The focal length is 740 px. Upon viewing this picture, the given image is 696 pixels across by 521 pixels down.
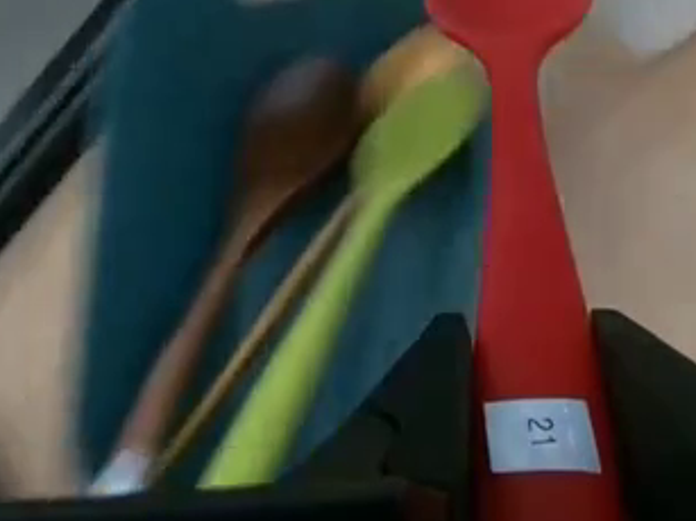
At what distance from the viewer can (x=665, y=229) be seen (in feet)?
0.846

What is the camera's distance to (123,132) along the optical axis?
28.2 cm

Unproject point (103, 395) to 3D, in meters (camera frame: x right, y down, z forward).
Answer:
(-0.081, 0.045, 0.267)

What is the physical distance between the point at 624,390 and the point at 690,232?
0.198 metres

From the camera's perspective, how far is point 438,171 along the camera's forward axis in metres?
0.301

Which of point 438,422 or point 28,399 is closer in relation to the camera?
point 438,422

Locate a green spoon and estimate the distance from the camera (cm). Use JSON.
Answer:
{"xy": [354, 227], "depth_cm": 26.0}

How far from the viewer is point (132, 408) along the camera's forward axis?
27.3 centimetres

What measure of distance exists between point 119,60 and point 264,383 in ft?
0.446

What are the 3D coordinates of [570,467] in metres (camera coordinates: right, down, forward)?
(0.023, 0.022, 0.076)

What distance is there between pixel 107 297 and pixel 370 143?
11.0 cm

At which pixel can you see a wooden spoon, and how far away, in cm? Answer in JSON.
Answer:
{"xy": [241, 227], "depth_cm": 29.0}

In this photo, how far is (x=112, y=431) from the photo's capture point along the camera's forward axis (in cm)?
26.3

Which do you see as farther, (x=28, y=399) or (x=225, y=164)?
(x=28, y=399)

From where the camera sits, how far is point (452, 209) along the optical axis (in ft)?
0.969

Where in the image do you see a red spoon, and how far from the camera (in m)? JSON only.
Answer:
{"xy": [522, 227], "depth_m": 0.106}

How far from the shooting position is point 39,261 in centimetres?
39.1

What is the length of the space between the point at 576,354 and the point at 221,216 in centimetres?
24.4

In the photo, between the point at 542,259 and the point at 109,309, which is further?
the point at 109,309

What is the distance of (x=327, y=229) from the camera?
278mm
